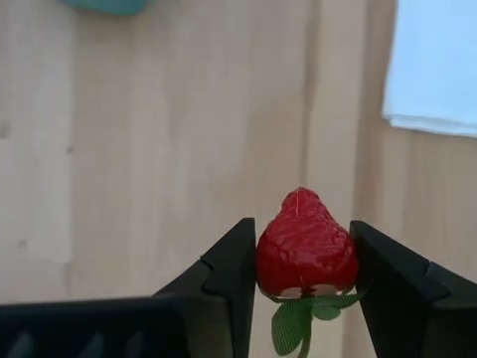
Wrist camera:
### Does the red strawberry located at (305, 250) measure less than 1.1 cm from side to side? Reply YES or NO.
NO.

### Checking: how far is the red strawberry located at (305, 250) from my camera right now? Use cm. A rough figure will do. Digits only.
9

